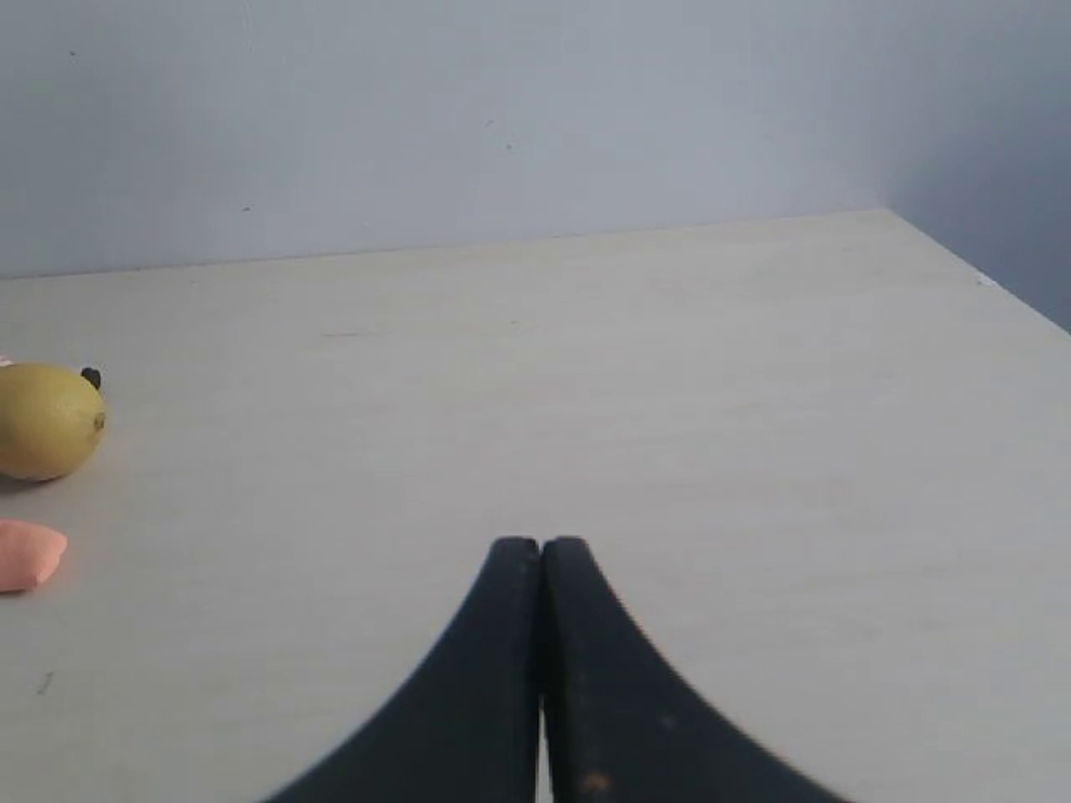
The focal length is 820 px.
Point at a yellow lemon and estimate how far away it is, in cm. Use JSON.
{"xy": [54, 414], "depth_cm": 40.7}
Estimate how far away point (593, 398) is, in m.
0.483
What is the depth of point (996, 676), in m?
0.314
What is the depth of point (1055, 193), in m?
0.733
